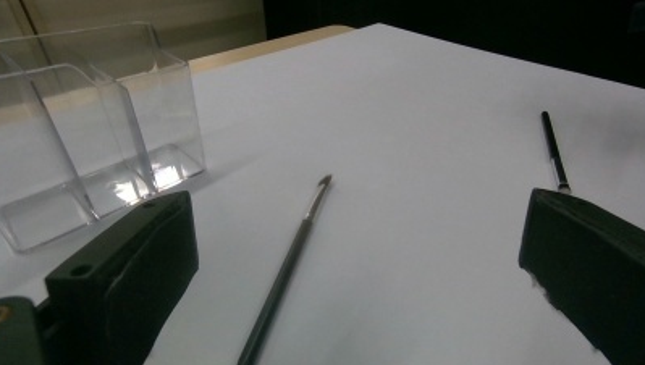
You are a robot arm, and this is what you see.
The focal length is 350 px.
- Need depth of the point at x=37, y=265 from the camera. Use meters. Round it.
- 0.20 m or so.
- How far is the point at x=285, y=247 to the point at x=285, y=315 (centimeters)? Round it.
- Around 5 cm.
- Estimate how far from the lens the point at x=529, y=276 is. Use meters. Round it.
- Maybe 0.21 m.
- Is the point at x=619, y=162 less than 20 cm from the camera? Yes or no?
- no
